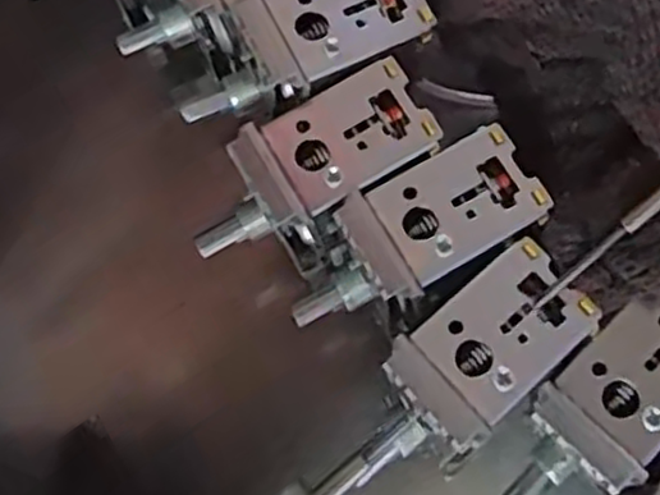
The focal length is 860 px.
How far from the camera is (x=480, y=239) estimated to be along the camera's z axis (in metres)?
0.164

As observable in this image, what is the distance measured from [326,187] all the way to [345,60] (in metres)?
0.027

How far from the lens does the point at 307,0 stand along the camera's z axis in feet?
0.575

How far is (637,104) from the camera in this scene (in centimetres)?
14.7

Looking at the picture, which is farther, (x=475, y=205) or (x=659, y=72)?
(x=475, y=205)

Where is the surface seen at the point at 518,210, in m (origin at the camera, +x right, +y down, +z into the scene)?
(0.036, -0.007, 0.165)

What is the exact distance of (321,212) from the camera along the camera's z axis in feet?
0.545

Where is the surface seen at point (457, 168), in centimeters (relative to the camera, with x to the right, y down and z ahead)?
(2.5, -1.6, 16.9)

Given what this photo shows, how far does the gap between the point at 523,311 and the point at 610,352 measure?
0.060ft

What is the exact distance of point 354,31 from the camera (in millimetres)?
174

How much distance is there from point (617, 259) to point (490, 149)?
3.3 centimetres

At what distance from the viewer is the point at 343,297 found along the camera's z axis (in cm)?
17.7

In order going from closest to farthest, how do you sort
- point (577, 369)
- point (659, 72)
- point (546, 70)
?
point (659, 72) < point (577, 369) < point (546, 70)

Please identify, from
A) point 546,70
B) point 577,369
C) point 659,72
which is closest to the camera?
point 659,72

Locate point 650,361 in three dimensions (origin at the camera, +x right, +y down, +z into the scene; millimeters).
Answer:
(60, 21, 160)

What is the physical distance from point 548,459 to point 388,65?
0.085 meters

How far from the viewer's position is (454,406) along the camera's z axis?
0.506 ft

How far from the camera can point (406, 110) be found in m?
0.171

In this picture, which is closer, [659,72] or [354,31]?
[659,72]

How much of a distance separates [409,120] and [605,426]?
2.70 inches

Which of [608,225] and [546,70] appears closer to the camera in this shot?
[608,225]

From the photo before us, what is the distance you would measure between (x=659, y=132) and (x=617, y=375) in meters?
0.047

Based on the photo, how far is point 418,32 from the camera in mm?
175
